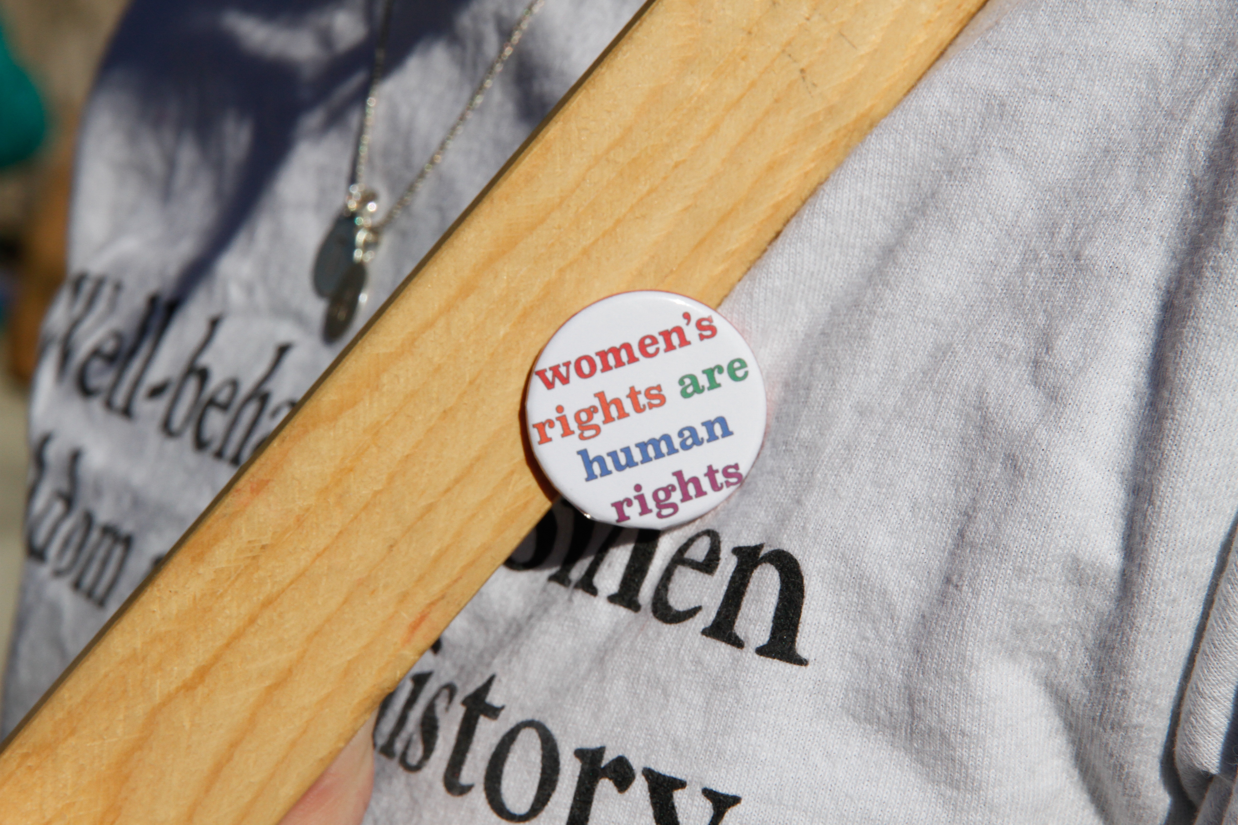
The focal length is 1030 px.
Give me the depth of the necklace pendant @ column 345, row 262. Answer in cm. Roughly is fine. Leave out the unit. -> 19
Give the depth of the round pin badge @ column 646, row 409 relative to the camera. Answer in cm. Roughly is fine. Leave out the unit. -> 13
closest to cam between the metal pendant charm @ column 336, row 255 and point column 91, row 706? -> point column 91, row 706
